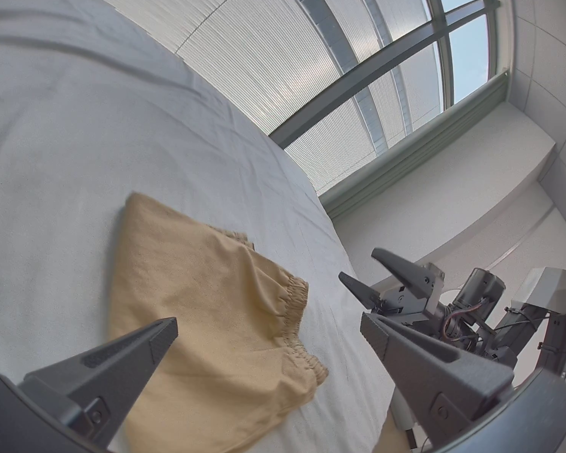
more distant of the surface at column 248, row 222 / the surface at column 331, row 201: the surface at column 331, row 201
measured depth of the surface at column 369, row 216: 193.5 cm
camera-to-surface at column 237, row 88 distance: 98.9 cm
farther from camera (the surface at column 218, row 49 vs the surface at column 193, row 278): the surface at column 218, row 49
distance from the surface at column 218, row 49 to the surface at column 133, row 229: 114.3 cm
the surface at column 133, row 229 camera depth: 14.3 cm
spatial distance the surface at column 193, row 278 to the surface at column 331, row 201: 179.5 cm
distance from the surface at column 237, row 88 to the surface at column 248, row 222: 101.9 cm
